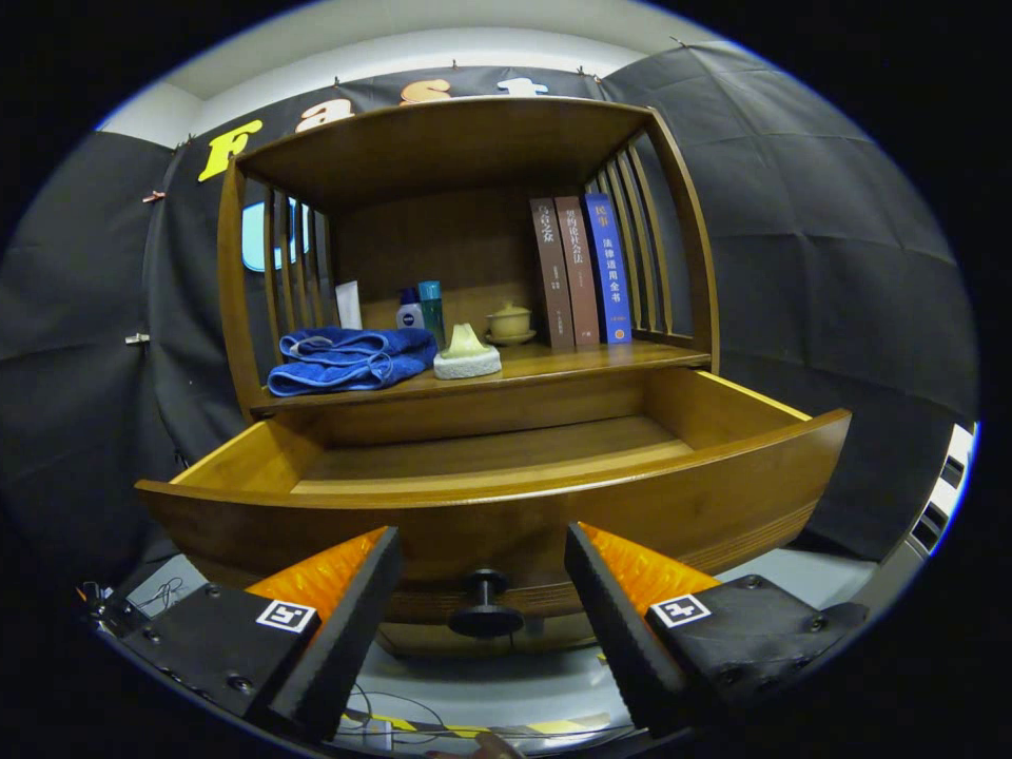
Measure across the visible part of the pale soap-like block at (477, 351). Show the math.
Real span ≈ 6.1 cm
Opposite edges: (442, 351), (498, 351)
Span in pixels = 498 − 442 = 56 px
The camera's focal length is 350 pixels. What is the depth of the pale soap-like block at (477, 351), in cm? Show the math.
Distance = focal length × real span ÷ span in pixels = 350 × 6.1 ÷ 56 = 38.1 cm
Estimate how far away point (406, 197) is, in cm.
57.9
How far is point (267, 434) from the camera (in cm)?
34.0
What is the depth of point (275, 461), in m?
0.35
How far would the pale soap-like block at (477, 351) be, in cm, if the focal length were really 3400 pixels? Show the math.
Distance = focal length × real span ÷ span in pixels = 3400 × 6.1 ÷ 56 = 370.4 cm
